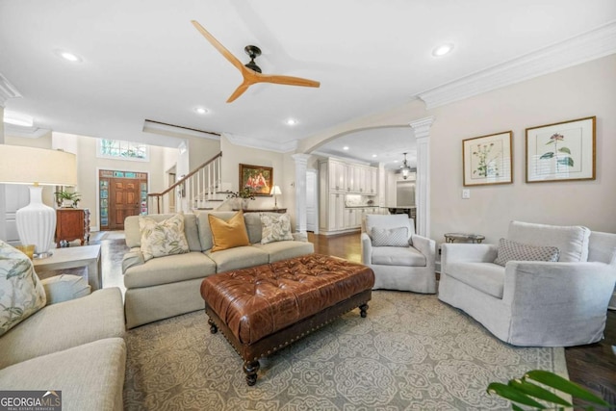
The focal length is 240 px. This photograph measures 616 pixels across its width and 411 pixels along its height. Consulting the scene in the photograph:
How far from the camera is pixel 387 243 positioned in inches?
120

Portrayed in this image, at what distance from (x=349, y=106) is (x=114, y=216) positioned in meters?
8.19

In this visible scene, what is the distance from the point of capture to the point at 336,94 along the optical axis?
3.24 metres

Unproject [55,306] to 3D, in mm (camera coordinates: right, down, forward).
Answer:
(-1425, 570, 1340)

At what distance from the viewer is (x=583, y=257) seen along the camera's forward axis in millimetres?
1884

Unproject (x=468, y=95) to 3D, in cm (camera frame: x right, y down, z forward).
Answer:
(197, -135, 292)

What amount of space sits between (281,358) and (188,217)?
197 centimetres

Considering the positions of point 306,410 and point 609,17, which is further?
point 609,17

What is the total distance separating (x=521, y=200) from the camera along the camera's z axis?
2619mm

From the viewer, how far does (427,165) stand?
3275 mm

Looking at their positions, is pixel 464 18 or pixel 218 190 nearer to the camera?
pixel 464 18

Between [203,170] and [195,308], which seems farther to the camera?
[203,170]

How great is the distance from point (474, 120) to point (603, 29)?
1.11m

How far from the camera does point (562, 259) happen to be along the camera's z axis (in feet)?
6.29

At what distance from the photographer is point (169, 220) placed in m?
2.62

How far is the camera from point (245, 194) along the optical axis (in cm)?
527

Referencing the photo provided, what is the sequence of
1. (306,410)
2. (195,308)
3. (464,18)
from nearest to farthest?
(306,410)
(464,18)
(195,308)

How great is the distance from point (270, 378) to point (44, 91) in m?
4.35

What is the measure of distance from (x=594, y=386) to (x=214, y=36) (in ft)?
11.8

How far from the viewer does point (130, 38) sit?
2121 mm

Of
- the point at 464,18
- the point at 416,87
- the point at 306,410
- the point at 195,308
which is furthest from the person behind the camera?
the point at 416,87

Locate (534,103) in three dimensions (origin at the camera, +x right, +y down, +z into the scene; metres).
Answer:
(2.39, -1.08, 2.51)

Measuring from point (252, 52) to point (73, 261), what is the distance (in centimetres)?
229
